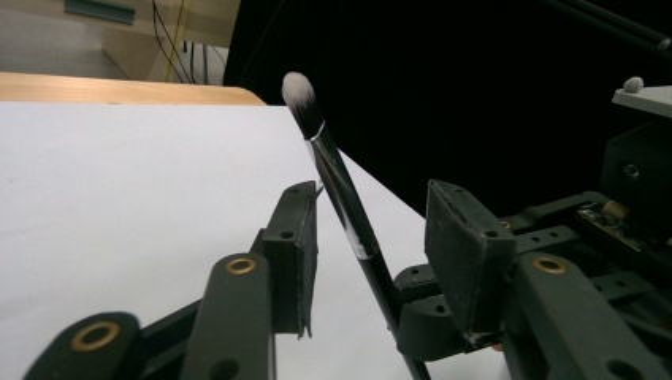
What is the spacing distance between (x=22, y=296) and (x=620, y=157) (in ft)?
1.011

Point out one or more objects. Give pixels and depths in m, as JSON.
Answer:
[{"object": "makeup brush", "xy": [339, 186], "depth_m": 0.088}]

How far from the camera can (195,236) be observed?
279 mm

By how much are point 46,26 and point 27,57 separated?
42.5cm

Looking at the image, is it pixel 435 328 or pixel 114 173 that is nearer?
pixel 435 328

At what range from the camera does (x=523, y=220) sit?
0.525ft

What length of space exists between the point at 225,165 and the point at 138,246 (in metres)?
0.145

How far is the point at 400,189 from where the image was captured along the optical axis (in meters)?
1.285

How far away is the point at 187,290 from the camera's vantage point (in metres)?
0.238

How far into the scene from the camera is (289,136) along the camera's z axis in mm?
498

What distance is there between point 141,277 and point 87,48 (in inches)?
79.22

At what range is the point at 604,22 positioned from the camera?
826 mm

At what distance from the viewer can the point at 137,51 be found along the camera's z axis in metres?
1.590

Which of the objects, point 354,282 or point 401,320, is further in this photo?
point 354,282

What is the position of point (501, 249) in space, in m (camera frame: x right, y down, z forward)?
(0.035, 0.013, 0.073)

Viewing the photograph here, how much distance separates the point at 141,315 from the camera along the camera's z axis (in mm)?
210

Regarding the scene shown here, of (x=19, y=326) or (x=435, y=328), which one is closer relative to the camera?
(x=435, y=328)

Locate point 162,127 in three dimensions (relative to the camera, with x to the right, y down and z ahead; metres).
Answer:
(-0.193, -0.069, 0.380)
